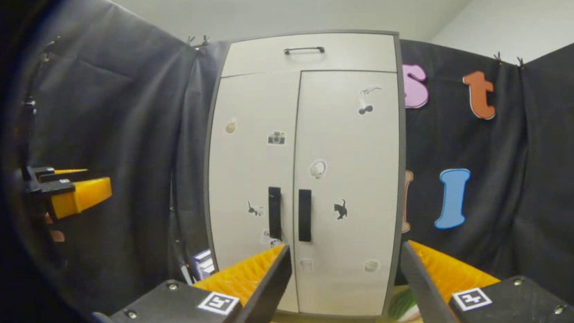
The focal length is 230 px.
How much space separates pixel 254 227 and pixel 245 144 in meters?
0.249

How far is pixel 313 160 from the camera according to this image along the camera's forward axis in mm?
525

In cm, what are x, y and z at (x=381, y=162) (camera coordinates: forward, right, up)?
(48.0, 22.1, -0.3)

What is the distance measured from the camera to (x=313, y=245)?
517 millimetres

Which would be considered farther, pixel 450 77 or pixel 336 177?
pixel 450 77

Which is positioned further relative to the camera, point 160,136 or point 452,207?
point 160,136

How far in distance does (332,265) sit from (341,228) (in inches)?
4.86

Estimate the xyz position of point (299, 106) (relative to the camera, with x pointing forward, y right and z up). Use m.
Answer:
(0.543, 0.028, 0.157)

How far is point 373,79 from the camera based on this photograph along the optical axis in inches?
19.46

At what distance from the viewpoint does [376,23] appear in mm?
1811

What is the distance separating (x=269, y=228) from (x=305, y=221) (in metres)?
0.097

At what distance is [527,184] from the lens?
594 mm

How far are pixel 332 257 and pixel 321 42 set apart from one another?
669mm

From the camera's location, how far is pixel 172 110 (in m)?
0.994

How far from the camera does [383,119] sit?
482 millimetres

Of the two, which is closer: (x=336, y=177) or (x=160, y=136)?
(x=336, y=177)

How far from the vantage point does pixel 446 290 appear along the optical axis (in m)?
0.067
